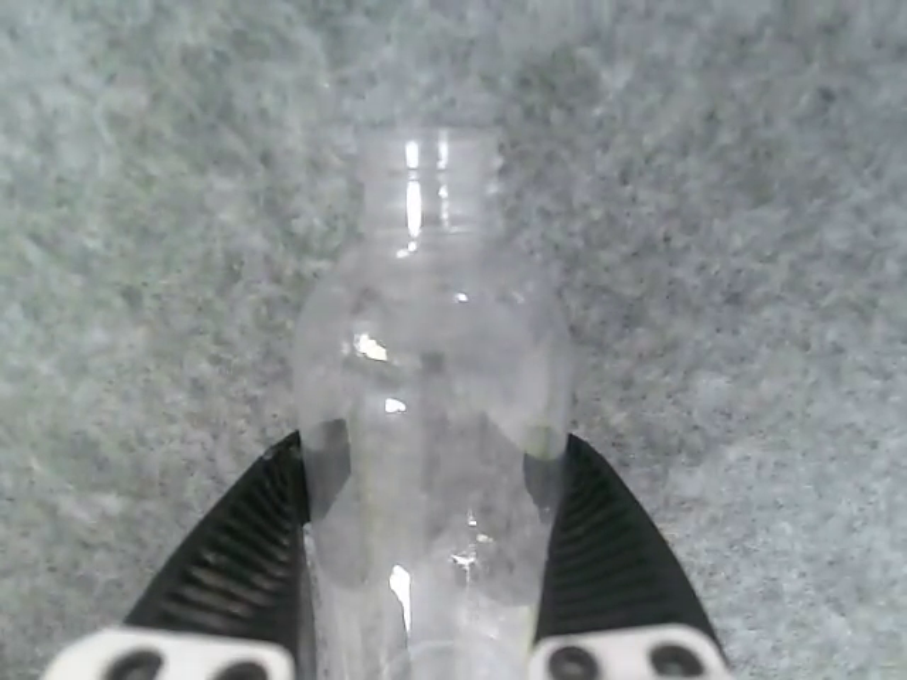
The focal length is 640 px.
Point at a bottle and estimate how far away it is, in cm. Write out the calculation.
Location: (432, 350)
Endpoints: (298, 404), (569, 404)
Size in pixels = 569 - 298 = 271 px
True size ≈ 5.6 cm
Depth = focal length · true size / size in pixels = 640 · 5.6 / 271 = 13.2 cm
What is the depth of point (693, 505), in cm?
15.2
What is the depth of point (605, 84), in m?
0.116
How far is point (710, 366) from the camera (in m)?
0.138
